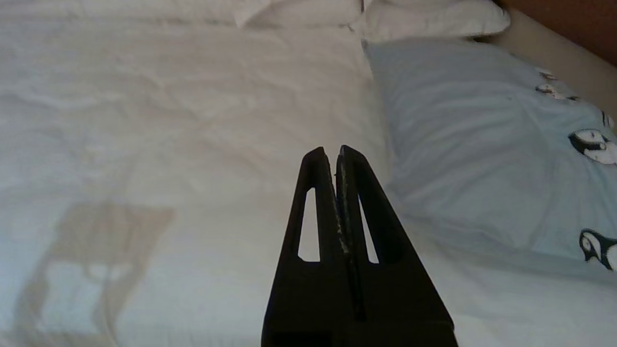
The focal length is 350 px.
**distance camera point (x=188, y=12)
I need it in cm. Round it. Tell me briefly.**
Point (x=188, y=12) has a depth from the camera of 109 centimeters.

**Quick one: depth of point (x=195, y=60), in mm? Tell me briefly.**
From the lens, point (x=195, y=60) is about 888 millimeters away.

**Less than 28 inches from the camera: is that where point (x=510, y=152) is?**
yes

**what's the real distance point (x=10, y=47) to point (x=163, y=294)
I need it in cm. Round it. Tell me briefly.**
In the real scene, point (x=10, y=47) and point (x=163, y=294) are separated by 92 centimeters, point to point.

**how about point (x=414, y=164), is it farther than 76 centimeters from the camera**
no

